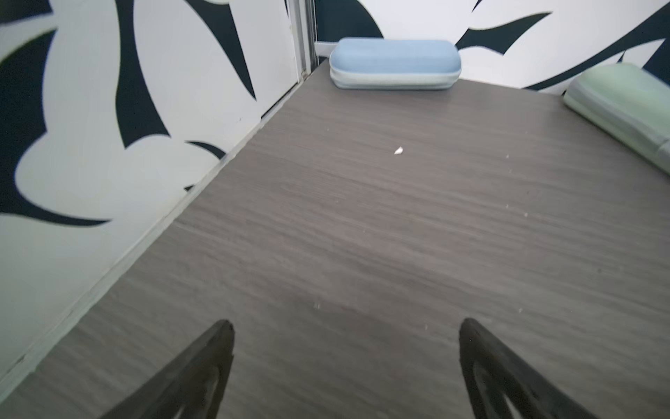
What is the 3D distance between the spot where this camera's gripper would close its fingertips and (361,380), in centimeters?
4.9

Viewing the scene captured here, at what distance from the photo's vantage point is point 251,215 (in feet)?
0.648

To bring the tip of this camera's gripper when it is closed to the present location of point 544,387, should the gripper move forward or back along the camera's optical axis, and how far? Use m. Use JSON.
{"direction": "back", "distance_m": 0.033}

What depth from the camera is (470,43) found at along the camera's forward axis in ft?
1.160

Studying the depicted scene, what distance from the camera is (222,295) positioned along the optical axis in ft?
0.508

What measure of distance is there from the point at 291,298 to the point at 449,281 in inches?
4.17

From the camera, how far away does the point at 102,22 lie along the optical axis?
177 mm

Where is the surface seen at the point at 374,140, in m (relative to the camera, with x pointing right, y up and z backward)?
(0.043, 0.067, -0.258)

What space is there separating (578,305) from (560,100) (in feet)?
0.977

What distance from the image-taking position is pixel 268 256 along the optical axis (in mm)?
173

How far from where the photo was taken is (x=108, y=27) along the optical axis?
0.594ft

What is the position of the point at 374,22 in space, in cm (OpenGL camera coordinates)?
(6.2, 27.6, -37.6)

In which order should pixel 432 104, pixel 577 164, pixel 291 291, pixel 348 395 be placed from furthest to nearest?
pixel 432 104 > pixel 577 164 > pixel 291 291 > pixel 348 395

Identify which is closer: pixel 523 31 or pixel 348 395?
pixel 348 395

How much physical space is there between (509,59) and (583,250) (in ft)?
1.006

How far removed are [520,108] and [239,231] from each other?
0.362 meters

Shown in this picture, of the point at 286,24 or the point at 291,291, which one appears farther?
the point at 286,24

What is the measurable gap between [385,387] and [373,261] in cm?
6.9

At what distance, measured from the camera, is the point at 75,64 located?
0.554 feet

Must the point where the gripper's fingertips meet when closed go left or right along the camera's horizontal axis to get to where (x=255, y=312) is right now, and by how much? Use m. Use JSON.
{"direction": "left", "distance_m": 0.051}

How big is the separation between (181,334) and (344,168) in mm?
172

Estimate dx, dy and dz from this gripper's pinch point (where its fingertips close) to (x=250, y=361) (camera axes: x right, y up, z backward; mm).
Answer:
(-48, -31, -36)

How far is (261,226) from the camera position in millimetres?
190

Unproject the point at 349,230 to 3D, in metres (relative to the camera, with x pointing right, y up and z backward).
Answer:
(0.011, -0.019, -0.184)

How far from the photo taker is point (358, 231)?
0.184 meters

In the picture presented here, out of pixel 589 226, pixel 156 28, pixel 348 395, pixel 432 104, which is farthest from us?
pixel 432 104

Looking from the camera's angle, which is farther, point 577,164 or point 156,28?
point 577,164
